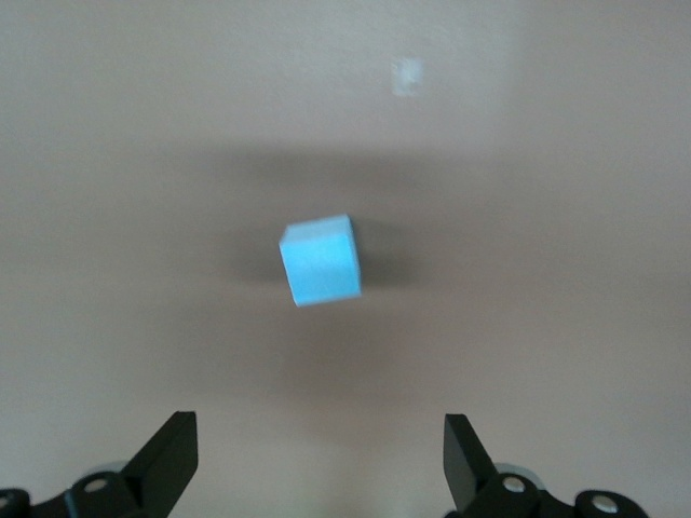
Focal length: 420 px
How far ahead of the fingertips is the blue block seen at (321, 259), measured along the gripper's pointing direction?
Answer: 213 millimeters forward.
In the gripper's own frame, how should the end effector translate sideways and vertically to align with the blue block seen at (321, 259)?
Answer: Shift 15 millimeters to the left and 47 millimeters up.
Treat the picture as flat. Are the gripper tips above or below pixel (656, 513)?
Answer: The gripper tips appear above pixel (656, 513) in the picture.
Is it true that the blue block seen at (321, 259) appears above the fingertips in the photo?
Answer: Yes.
